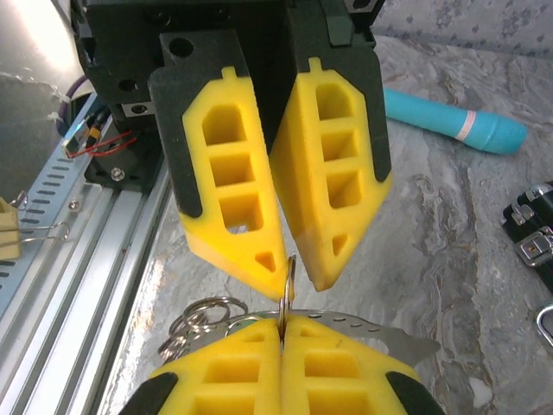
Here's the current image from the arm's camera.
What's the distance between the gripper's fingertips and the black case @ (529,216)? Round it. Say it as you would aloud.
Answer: Thirty-three centimetres.
